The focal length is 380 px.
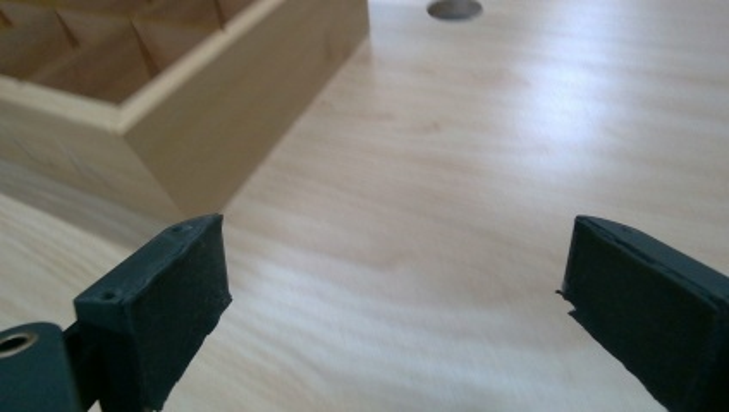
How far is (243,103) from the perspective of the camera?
0.206 metres

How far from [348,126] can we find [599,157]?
0.496ft

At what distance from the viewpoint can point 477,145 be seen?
0.227m

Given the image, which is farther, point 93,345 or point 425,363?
point 425,363

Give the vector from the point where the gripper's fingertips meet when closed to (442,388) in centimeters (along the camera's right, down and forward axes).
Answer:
(2.2, 6.5, 3.3)

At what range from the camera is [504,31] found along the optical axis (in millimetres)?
304

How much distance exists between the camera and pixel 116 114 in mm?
152

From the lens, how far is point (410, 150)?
23.0 cm

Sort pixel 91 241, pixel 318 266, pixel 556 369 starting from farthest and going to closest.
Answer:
pixel 91 241 → pixel 318 266 → pixel 556 369

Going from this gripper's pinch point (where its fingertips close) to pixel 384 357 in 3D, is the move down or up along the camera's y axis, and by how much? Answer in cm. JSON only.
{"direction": "down", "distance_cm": 5.7}

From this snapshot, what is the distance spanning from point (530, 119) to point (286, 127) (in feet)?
0.518

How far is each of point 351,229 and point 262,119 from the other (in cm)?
8.9

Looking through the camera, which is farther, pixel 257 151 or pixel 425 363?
pixel 257 151

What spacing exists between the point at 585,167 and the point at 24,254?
0.319 m

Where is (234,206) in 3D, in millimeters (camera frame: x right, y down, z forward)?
(-75, 1, 216)

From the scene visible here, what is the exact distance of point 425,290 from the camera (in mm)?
171

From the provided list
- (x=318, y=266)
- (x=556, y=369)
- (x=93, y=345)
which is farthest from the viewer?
(x=318, y=266)

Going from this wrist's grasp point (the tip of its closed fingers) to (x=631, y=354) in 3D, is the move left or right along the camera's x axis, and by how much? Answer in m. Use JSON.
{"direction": "right", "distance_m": 0.042}

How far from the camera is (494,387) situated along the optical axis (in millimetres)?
144

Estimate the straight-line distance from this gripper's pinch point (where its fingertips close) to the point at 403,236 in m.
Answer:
0.080

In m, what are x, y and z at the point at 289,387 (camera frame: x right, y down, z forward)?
(-0.030, 0.074, 0.152)

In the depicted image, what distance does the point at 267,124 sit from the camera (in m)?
0.231

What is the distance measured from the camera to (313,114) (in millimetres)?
261

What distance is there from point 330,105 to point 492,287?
16.7cm

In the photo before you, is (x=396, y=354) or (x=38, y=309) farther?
(x=38, y=309)

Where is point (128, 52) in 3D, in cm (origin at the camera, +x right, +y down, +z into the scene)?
(-13.9, -9.0, 21.8)

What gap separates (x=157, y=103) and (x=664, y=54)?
32.4cm
